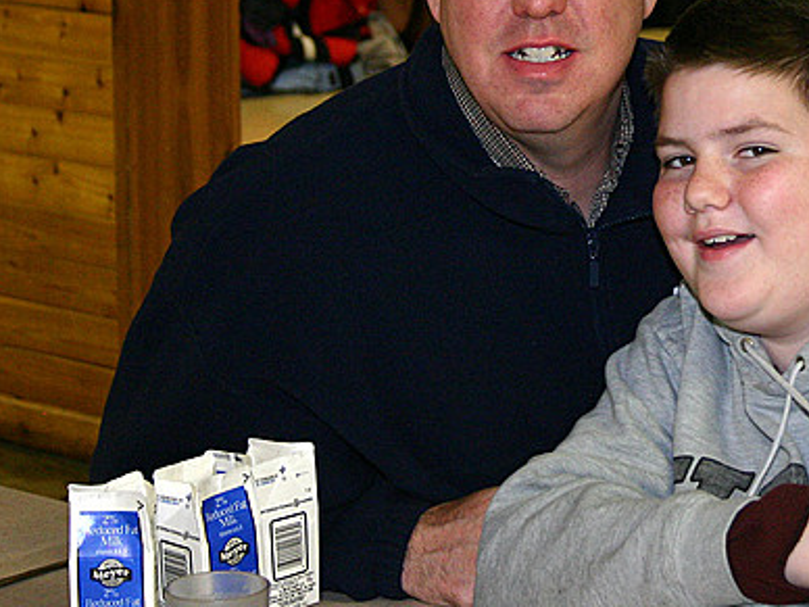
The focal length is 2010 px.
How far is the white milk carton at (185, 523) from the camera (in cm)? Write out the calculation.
Edges: (180, 462), (185, 574)
Actual size ≈ 8.7 cm
Size in the image = √((185 − 180)² + (574 − 462)²) = 112 px
Depth = focal length × actual size ÷ size in the image = 2010 × 8.7 ÷ 112 = 156.1 cm
